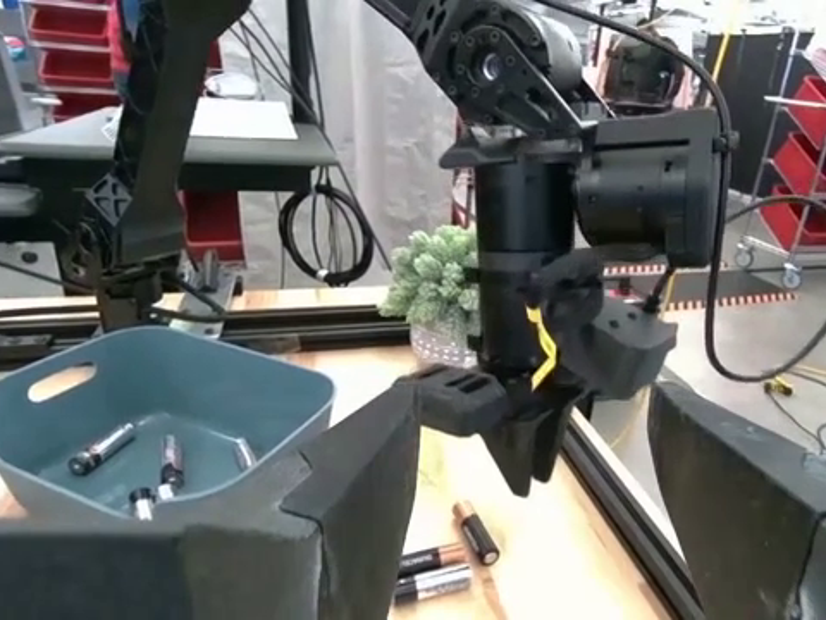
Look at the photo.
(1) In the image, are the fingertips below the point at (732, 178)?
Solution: yes
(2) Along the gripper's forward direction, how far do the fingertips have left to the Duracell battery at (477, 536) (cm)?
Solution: 19.2 cm
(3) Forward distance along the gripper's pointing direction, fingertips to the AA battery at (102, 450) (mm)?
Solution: 245 mm
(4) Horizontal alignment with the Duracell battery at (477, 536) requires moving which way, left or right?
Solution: left
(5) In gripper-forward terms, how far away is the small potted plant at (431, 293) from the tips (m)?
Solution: 0.388 m
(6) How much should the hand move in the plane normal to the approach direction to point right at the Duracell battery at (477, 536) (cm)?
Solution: 1.2 cm to the left, then 20.9 cm down
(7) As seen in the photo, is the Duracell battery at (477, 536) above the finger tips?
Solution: no
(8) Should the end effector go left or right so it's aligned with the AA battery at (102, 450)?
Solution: left
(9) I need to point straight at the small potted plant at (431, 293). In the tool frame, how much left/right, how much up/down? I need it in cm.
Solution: 5.6 cm to the left, then 10.8 cm down
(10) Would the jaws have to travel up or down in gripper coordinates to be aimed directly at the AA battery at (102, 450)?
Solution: down
